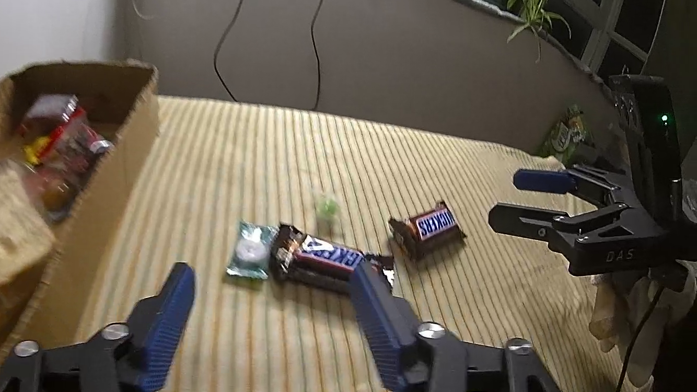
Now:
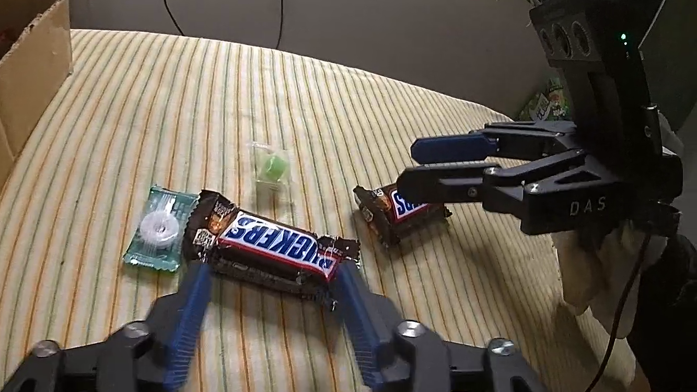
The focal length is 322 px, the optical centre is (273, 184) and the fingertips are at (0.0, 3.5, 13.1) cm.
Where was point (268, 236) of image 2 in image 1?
[330, 252]
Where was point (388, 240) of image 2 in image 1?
[415, 256]
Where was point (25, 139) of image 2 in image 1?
[131, 185]
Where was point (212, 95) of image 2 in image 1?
[277, 154]
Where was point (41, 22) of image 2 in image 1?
[146, 95]
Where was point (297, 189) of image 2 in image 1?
[346, 222]
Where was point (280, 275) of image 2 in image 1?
[340, 278]
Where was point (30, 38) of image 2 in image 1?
[141, 107]
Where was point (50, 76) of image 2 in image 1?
[149, 137]
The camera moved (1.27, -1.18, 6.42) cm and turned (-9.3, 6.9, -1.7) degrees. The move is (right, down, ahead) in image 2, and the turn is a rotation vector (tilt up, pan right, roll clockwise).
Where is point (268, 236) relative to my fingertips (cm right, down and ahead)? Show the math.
In image 1: (330, 252)
Lens distortion: small
With the camera's turn undone = (330, 252) rotated by (9.3, -6.9, 1.7) degrees = (289, 199)
Shift in y = 199 - 236 = -37 px
Pixels from centre = 199 - 184 = 15 px
Depth = (focal length · move down - pixels from centre · move ahead) / shift = (322 · (-1.18) - 15 · 6.42) / (-37) = (-379.96 - 96.3) / (-37) = -476.26 / (-37) = 12.9 cm
Right of the camera = (x - centre x) · depth / focal length = (268 - 273) · 12.9 / 322 = -0.2 cm
Down from the camera = (y - centre y) · depth / focal length = (236 - 184) · 12.9 / 322 = 2.1 cm
Offset = (right, down, depth) - fingertips = (-0.2, 2.1, 12.9) - (0.0, 3.5, 13.1) = (-0.2, -1.4, -0.2) cm
Between the fingers? maybe
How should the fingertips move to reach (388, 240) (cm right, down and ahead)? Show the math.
In image 1: (415, 256)
Lens distortion: too large to triangulate
Estimated depth ≈ 16.8 cm
Right of the camera ≈ 6.4 cm
Down from the camera ≈ 3.1 cm
Offset = (right, down, depth) - fingertips = (6.4, 3.1, 16.8) - (0.0, 3.5, 13.1) = (6.4, -0.4, 3.7) cm
Between the fingers? no
